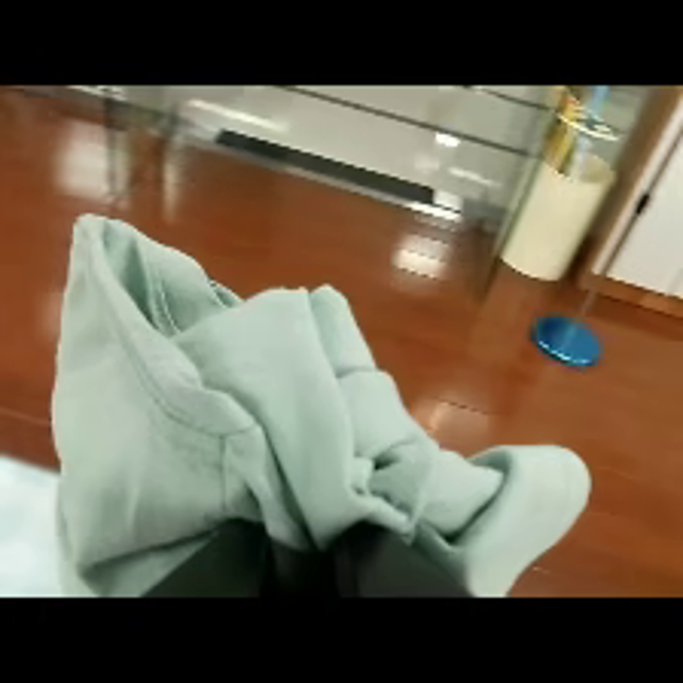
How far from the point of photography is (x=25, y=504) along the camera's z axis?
76.3 centimetres
